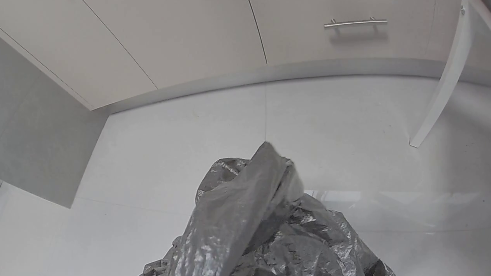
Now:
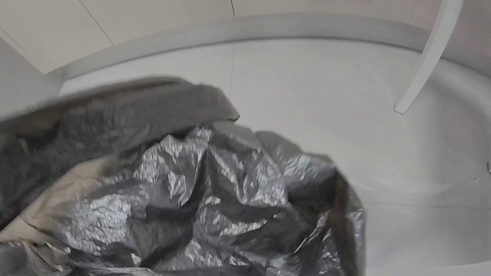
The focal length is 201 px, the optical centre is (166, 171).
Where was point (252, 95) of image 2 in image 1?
[285, 136]
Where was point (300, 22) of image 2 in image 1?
[325, 64]
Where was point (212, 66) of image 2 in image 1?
[247, 108]
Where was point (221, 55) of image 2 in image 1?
[255, 97]
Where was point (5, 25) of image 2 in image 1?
[54, 68]
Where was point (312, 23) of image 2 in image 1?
[335, 64]
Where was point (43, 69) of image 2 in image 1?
[89, 106]
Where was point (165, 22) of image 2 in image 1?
[205, 70]
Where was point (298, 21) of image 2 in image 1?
[323, 64]
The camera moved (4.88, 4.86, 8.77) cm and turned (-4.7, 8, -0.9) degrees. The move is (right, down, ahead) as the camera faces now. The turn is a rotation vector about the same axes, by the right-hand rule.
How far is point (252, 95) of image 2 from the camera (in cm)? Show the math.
In image 1: (285, 136)
Lens distortion: too large to triangulate
Estimated depth ≈ 43.3 cm
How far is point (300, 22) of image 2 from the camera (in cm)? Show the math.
In image 1: (325, 64)
Lens distortion: too large to triangulate
Estimated depth ≈ 38.0 cm
